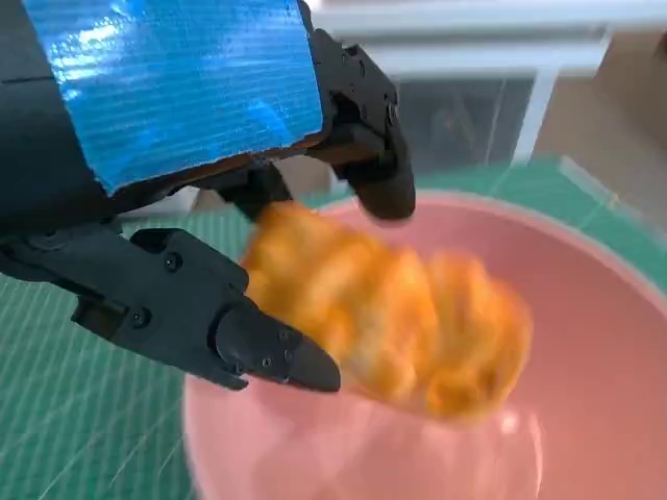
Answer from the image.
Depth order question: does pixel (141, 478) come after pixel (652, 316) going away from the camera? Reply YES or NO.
YES
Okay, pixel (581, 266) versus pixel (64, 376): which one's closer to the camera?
Pixel (581, 266)
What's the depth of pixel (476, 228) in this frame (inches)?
About 9.2 inches
